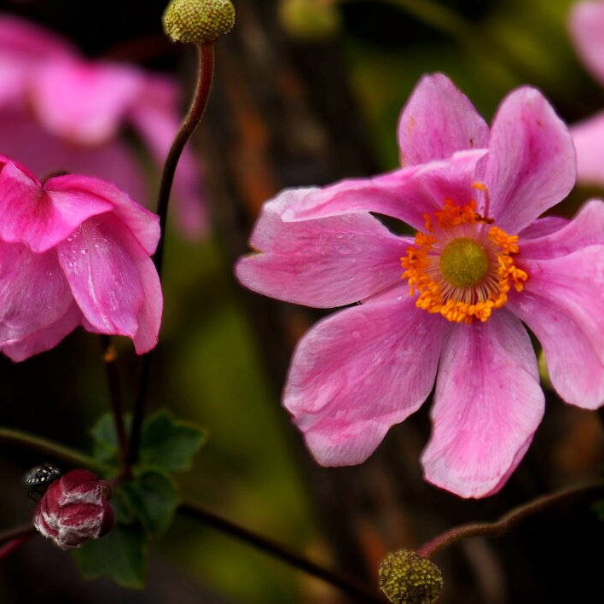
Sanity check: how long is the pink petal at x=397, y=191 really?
~1.1 in
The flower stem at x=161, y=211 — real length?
~2.3 in
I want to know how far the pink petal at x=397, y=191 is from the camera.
~9.0 in
